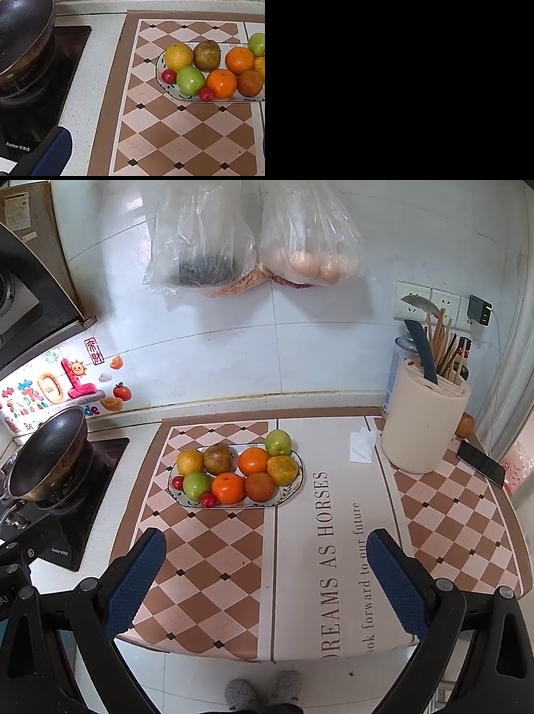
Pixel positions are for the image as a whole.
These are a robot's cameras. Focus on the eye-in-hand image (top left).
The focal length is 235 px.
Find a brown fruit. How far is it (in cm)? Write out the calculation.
Pixel: (206, 55)
Edge pixels: (207, 40), (207, 71)
Span in the image = 71 - 40 = 31 px
True span ~ 6.3 cm
Depth = focal length * true span / span in the image = 235 * 6.3 / 31 = 47.8 cm
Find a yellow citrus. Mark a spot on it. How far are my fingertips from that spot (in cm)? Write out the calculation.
Where the fingertips would meet: at (166, 120), depth ~ 13.1 cm
Yellow citrus: at (178, 56), depth ~ 46.9 cm
Ahead = object depth - fingertip depth = 46.9 - 13.1 = 33.8 cm
Right of the fingertips ~ 2.3 cm
Down from the fingertips ~ -4.0 cm
Straight-line distance = sqrt(ahead**2 + right**2 + down**2) = sqrt(33.8**2 + 2.3**2 + (-4.0)**2) = 34.1 cm
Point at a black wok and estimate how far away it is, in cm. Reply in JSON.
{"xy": [4, 40], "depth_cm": 51.5}
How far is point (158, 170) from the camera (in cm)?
38.3
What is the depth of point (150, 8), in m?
0.647
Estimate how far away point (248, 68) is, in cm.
46.7
